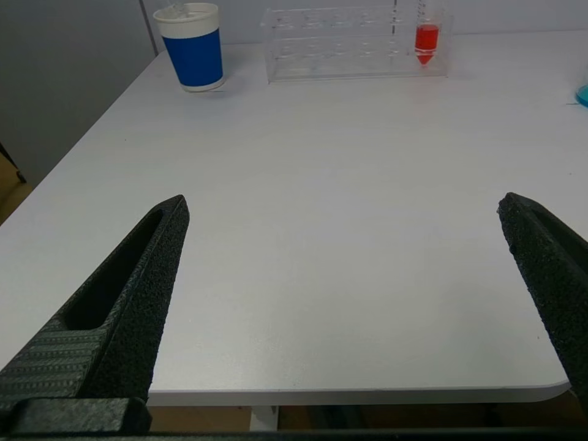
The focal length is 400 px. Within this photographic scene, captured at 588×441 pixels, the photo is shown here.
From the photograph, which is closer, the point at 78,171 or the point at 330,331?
the point at 330,331

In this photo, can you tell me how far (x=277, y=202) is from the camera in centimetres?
33.9

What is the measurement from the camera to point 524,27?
62.8cm

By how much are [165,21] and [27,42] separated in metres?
0.467

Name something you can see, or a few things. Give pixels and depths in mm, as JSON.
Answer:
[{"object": "rack", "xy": [332, 46], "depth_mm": 553}, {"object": "red tube", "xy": [426, 38], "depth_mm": 487}]

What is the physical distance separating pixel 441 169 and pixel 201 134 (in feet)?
0.844

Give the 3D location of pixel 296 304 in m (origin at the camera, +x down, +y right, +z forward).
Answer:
(0.054, 0.002, 0.257)

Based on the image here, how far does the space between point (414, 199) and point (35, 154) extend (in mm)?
968

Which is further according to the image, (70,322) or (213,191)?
(213,191)

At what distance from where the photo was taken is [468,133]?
0.396m

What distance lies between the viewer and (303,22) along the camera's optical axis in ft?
2.118

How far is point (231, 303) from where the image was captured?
263mm

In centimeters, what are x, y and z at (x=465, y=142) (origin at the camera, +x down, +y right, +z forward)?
(-7.8, 17.2, 38.4)

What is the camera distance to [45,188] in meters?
0.386

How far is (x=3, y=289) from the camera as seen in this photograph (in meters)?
0.293

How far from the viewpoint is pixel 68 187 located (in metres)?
0.384

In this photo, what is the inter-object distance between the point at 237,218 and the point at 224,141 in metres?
0.131
